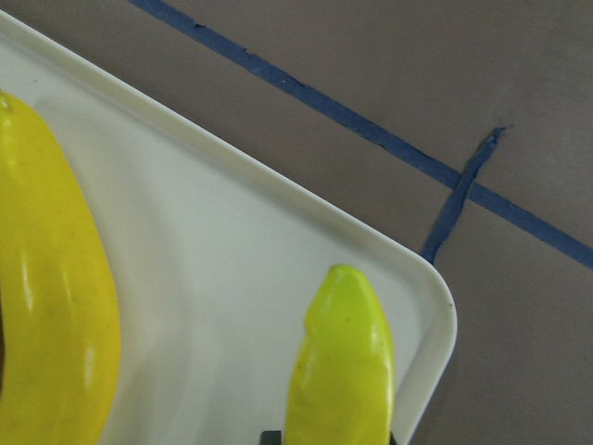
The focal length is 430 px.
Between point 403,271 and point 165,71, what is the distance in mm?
161

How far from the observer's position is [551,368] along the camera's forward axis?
0.698ft

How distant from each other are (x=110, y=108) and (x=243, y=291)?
0.379 ft

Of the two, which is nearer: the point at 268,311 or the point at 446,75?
the point at 268,311

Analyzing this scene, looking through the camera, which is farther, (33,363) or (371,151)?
(371,151)

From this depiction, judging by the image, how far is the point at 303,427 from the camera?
0.121m

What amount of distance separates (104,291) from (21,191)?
0.171ft

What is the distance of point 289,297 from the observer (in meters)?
0.209

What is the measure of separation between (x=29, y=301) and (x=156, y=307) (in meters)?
0.054

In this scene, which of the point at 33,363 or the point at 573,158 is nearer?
the point at 33,363

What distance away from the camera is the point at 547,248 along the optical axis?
0.731ft

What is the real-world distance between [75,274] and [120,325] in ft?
0.135

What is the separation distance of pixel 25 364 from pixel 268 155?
14.0 cm

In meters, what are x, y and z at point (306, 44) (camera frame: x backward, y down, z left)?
(-0.235, -0.098, -0.005)

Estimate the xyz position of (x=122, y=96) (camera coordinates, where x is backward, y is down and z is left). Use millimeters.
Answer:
(-218, -65, 88)

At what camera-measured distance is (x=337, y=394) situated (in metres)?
0.121

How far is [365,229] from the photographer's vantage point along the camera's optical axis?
0.688 feet

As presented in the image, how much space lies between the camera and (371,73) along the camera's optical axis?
0.234 metres

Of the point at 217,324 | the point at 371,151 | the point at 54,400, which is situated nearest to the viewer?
the point at 54,400

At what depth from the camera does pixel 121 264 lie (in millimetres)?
208

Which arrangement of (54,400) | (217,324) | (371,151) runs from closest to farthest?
(54,400) < (217,324) < (371,151)

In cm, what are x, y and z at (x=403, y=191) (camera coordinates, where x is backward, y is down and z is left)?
(-22.4, -1.7, -5.5)

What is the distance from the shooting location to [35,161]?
0.181 metres
